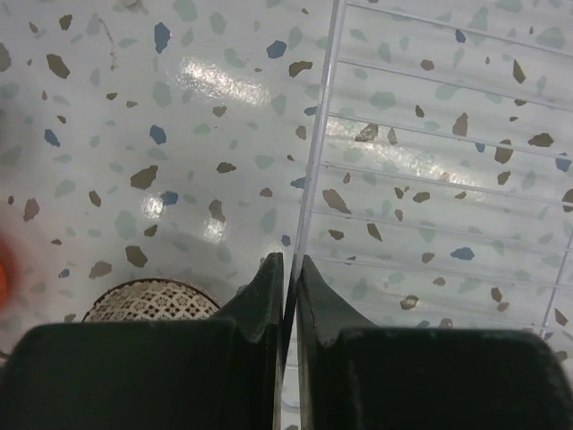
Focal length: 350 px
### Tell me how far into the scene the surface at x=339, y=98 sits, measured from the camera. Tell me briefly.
0.275m from the camera.

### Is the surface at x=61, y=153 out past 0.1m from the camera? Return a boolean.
True

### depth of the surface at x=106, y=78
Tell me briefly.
The depth is 0.274m.

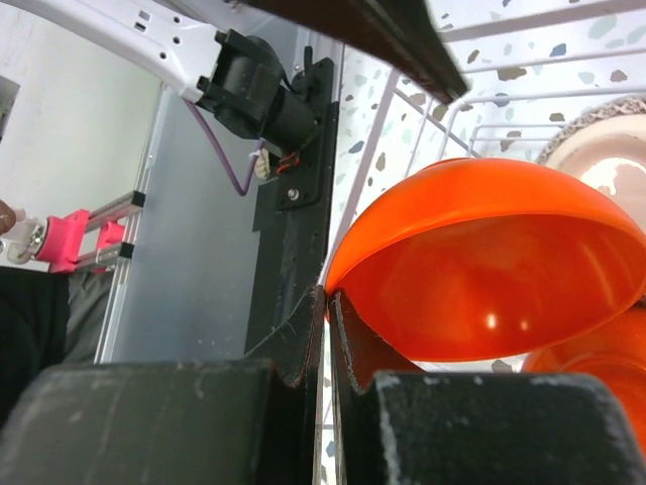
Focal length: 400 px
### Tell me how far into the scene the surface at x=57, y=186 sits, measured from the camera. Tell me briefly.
2.009m from the camera.

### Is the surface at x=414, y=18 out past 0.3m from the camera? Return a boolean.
False

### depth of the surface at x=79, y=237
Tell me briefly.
The depth is 0.943m.

